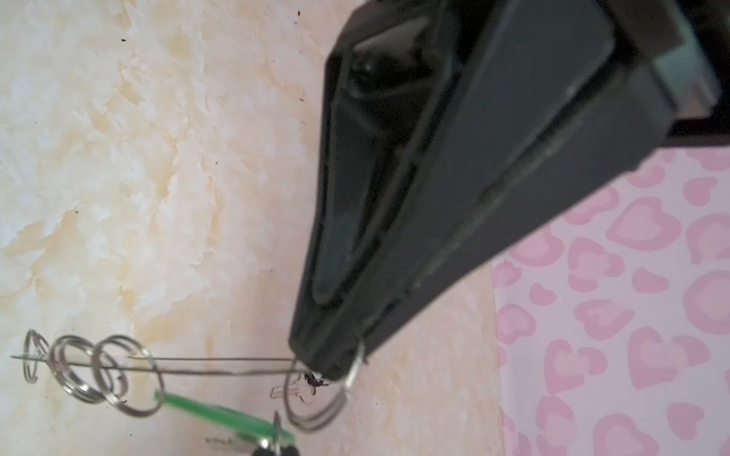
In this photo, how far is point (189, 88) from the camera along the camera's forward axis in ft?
1.13

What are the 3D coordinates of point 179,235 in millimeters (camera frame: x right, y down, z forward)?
(-147, 6, 304)

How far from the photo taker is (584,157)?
0.288ft

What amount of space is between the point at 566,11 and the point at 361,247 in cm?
5.1

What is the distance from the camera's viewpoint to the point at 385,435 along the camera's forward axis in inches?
17.15

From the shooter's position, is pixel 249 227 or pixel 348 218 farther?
pixel 249 227

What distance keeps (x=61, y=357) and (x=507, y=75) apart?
26.5 cm

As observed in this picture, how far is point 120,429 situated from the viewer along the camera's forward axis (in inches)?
9.40

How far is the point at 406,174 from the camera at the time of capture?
0.09m

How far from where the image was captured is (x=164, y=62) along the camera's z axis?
329 mm

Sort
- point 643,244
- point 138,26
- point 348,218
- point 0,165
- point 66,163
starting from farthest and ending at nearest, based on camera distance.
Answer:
point 643,244, point 138,26, point 66,163, point 0,165, point 348,218

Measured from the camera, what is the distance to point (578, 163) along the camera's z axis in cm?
8.8

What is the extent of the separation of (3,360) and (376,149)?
0.24 meters

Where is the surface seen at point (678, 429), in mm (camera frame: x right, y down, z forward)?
(341, 214, 555)

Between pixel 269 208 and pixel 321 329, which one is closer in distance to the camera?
pixel 321 329

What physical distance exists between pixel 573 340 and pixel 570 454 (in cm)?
13.7

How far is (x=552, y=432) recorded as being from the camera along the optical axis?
62.0cm

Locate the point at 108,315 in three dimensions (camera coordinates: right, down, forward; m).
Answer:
(-0.173, 0.056, 0.248)

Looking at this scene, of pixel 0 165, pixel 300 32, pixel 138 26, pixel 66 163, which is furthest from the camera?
pixel 300 32

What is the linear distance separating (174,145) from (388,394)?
1.053 ft

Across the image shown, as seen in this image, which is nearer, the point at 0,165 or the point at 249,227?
the point at 0,165

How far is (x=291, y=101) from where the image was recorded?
1.460ft
